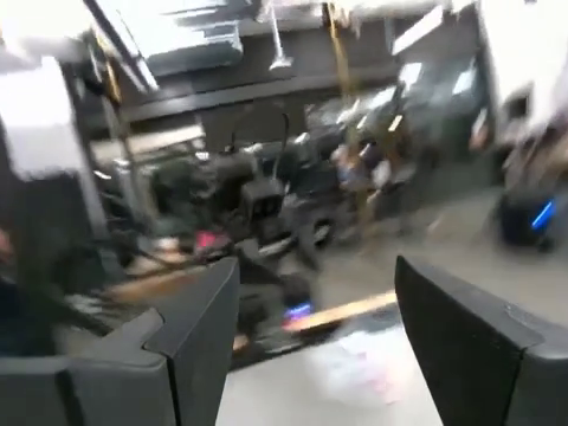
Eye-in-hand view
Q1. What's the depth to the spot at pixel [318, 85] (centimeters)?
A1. 409.4

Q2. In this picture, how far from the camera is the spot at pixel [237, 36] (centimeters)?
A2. 384.6

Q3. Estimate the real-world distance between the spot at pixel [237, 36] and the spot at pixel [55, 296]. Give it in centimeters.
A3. 369.7

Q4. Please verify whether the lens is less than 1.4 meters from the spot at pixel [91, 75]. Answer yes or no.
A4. no

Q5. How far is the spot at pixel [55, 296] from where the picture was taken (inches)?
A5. 27.2

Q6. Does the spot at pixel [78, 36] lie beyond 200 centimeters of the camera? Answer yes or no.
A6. yes

